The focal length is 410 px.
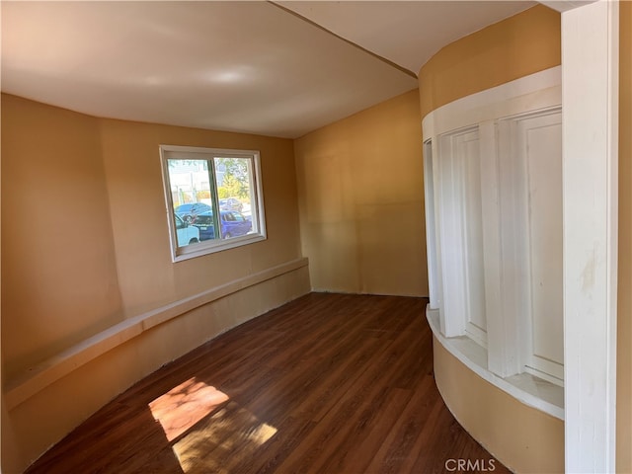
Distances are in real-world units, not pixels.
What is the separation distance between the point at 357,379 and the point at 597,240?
224 centimetres

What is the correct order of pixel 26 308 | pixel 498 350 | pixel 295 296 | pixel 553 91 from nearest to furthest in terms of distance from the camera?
pixel 553 91
pixel 498 350
pixel 26 308
pixel 295 296

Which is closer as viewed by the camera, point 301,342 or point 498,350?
point 498,350

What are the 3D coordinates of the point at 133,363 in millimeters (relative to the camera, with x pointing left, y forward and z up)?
(1475, 3336, -1027)

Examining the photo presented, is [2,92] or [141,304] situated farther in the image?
[141,304]

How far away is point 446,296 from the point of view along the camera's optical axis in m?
2.58

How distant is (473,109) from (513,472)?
182 centimetres

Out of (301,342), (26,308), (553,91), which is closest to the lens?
(553,91)

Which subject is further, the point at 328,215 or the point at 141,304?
the point at 328,215

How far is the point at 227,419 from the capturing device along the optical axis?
107 inches

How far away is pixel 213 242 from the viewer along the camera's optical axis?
445 cm

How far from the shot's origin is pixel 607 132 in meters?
1.24

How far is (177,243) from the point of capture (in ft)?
13.1

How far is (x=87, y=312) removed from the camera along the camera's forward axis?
9.88 ft

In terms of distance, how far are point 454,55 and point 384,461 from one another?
88.8 inches

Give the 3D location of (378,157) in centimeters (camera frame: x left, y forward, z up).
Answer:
(-80, 523, 101)

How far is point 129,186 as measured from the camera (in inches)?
136

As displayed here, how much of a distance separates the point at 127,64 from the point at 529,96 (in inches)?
84.9

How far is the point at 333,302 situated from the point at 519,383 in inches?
137

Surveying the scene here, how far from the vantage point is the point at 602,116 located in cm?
124

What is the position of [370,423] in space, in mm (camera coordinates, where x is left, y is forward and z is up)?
(-341, 2564, -1158)

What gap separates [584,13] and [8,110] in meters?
2.89

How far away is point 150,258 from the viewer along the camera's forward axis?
11.9 ft
